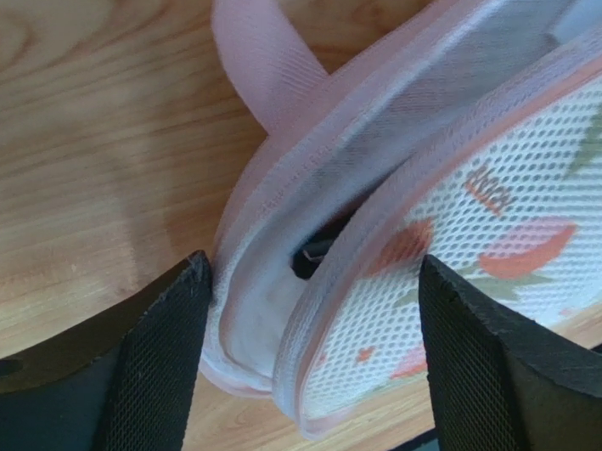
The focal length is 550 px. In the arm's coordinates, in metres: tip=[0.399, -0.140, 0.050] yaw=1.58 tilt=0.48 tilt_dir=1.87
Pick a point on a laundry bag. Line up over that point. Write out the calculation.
Laundry bag: at (600, 107)
Spot straight below the gripper: (313, 265)
Offset right in the picture ≈ 0.072 m
Offset up in the picture ≈ 0.038 m
Picture right, in the arm's axes = (cos(yaw), sin(yaw)) = (cos(1.58), sin(1.58)) = (-0.009, 1.000)
Picture up, in the arm's axes = (-sin(yaw), cos(yaw)) = (-1.000, -0.009)
Move = offset right × picture right + offset up × picture up = 0.072 × (-0.009, 1.000) + 0.038 × (-1.000, -0.009) = (-0.039, 0.072) m
Target = tip + move = (0.399, -0.140) + (-0.039, 0.072) = (0.360, -0.068) m
Distance to move = √((-0.039)² + 0.072²) = 0.082 m
Lined up before moving (within 0.02 m)? 0.082 ≥ 0.02, so no
